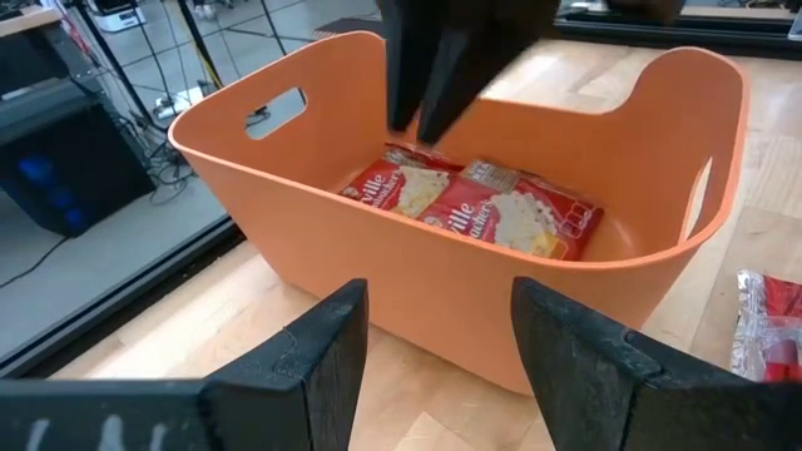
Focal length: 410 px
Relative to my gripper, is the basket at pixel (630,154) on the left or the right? Right, judging by the image.
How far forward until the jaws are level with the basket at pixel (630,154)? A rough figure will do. Approximately 15 cm.
